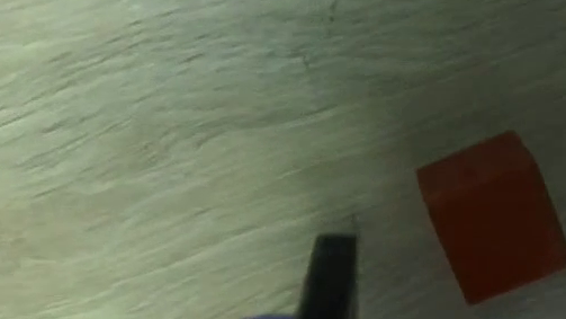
The cubic orange block has a depth from the camera of 27.3 cm.
The cubic orange block measures 3.9 cm across.
